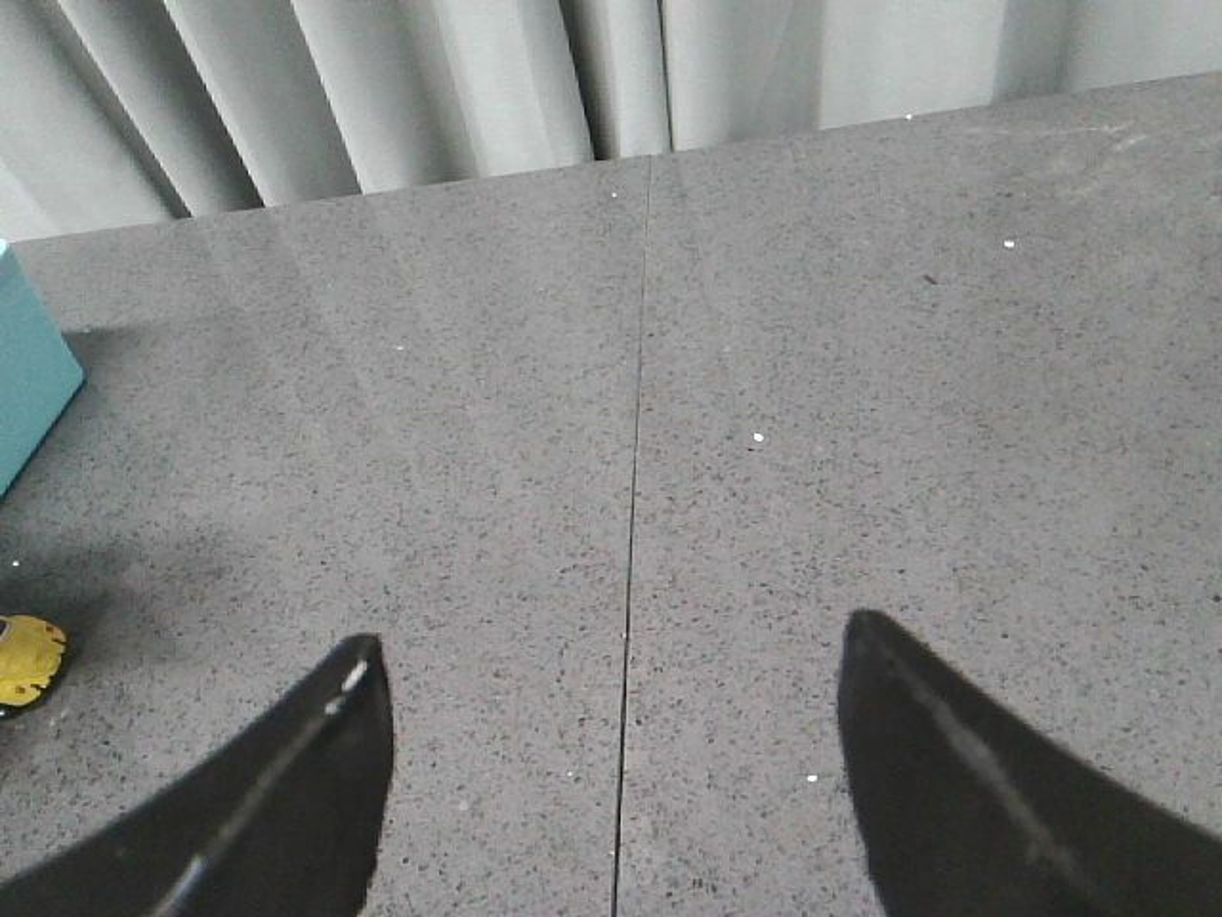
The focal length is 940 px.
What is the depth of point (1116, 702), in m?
0.352
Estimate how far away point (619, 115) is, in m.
0.685
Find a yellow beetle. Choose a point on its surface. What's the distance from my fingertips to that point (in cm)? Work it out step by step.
Where the fingertips would meet: pixel (629, 694), depth ≈ 11.7 cm
Yellow beetle: pixel (31, 644), depth ≈ 43.3 cm
Ahead = object depth - fingertip depth = 43.3 - 11.7 = 31.6 cm
Right of the fingertips ≈ -26.5 cm
Down from the fingertips ≈ 6.3 cm
Distance = sqrt(ahead^2 + right^2 + down^2) = sqrt(31.6^2 + (-26.5)^2 + 6.3^2) = 41.7 cm
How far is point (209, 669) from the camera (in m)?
0.438
